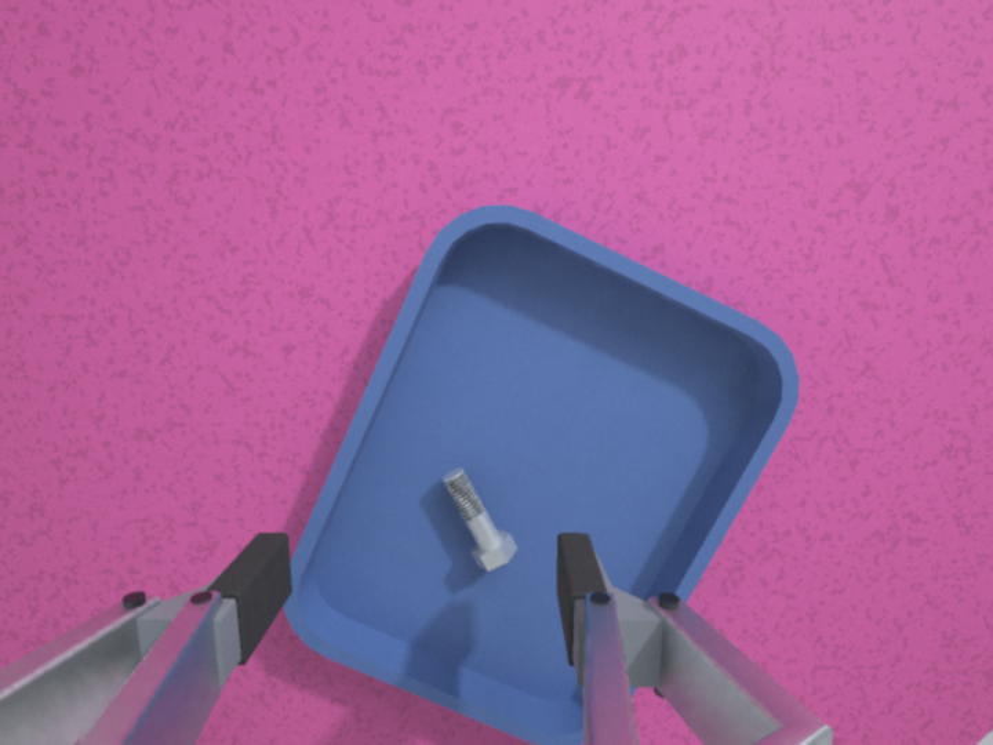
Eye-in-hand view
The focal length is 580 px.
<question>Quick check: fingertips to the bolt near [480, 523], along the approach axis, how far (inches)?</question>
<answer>Approx. 0.9 inches</answer>
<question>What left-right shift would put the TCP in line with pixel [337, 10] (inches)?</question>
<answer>1.1 inches to the left</answer>
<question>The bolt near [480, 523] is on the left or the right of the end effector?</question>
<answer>Right</answer>
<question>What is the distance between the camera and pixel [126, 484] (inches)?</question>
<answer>Approx. 7.8 inches</answer>
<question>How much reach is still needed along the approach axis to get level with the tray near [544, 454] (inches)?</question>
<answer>Approx. 1.3 inches</answer>
